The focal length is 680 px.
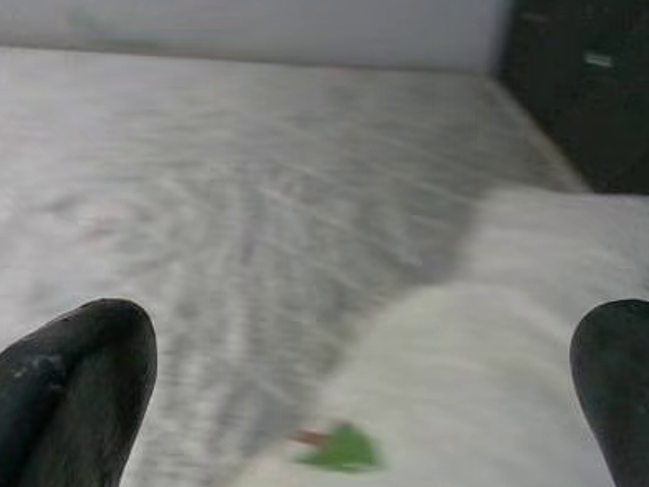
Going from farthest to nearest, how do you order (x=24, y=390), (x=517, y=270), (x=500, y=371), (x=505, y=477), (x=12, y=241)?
(x=12, y=241) > (x=517, y=270) > (x=500, y=371) > (x=505, y=477) > (x=24, y=390)

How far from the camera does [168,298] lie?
0.705 metres

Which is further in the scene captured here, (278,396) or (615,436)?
(278,396)

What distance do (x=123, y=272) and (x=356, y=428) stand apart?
0.427 m

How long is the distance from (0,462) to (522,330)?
1.356ft

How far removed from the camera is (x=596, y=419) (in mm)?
98

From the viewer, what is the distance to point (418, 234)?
0.861 meters

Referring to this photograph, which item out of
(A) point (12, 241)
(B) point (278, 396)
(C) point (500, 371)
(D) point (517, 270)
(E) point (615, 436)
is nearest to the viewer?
(E) point (615, 436)

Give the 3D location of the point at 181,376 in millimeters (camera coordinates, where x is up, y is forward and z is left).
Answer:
(-122, 609, 131)

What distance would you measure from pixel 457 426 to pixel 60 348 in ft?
1.101

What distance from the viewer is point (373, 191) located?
3.102ft

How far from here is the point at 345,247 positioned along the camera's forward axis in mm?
821

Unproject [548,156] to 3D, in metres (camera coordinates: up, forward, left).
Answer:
(0.137, 1.090, -0.356)

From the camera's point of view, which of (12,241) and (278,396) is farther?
(12,241)

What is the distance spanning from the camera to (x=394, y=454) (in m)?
0.371

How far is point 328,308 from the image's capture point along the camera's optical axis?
716 millimetres

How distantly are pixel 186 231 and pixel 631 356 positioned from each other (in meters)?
0.766

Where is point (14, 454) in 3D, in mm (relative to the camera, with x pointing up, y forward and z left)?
(-19, 60, 28)

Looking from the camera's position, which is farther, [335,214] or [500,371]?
[335,214]

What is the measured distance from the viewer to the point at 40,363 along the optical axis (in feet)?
0.234

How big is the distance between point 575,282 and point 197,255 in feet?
1.445

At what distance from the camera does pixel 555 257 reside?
52.1 cm

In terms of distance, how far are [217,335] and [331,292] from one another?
0.472ft
